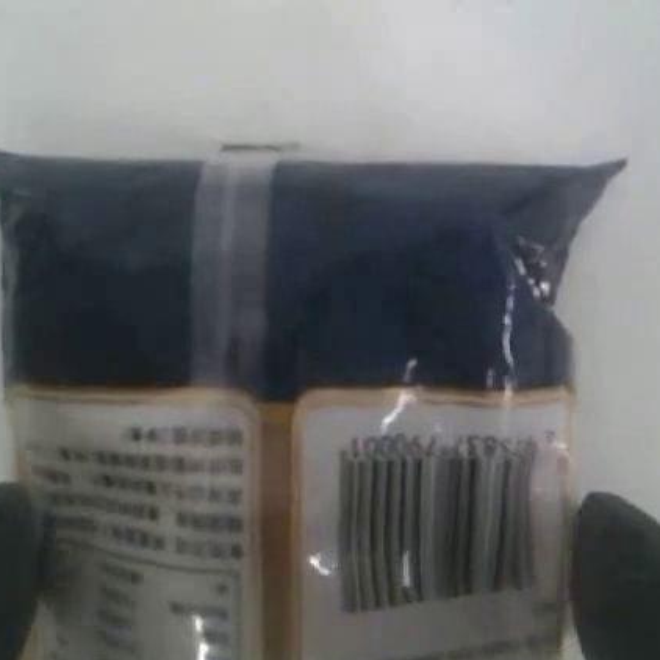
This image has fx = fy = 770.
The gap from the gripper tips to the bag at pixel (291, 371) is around 3.2 cm.
